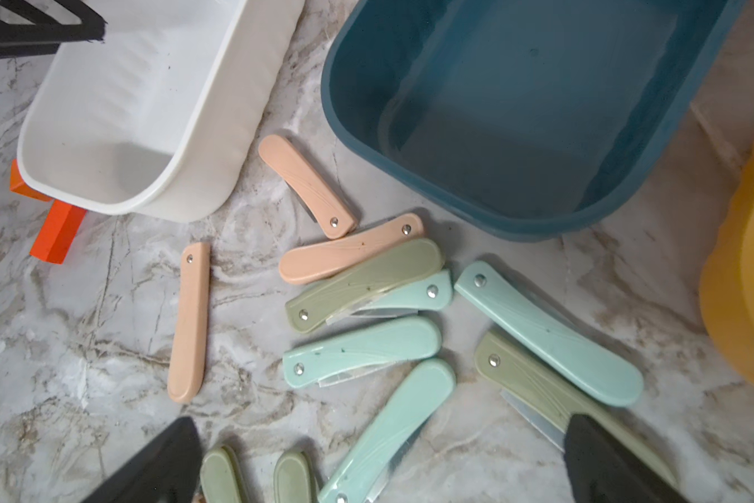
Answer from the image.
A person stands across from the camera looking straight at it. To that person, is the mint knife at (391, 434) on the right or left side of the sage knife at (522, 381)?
Right.
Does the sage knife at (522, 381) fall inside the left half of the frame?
No.
